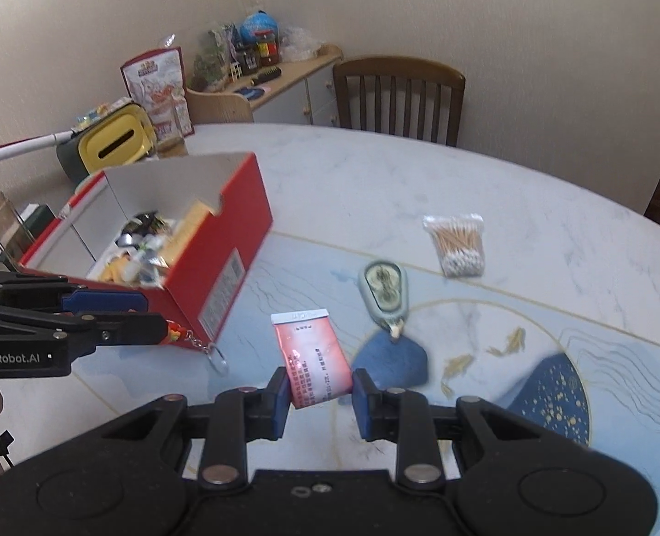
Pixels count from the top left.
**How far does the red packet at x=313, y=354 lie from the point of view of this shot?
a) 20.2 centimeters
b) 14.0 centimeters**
b)

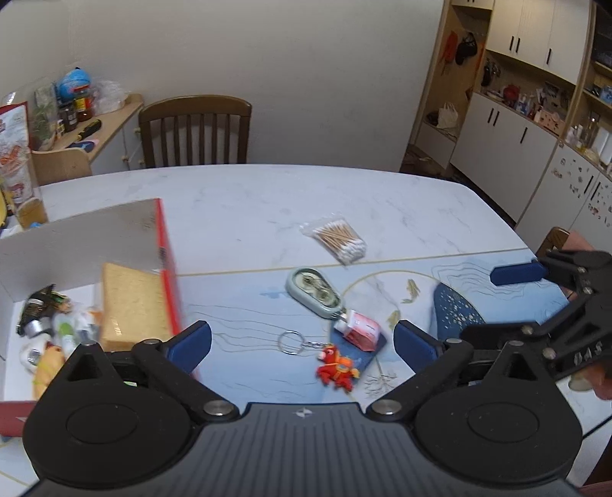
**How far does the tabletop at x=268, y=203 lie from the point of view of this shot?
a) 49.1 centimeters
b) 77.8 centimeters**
a)

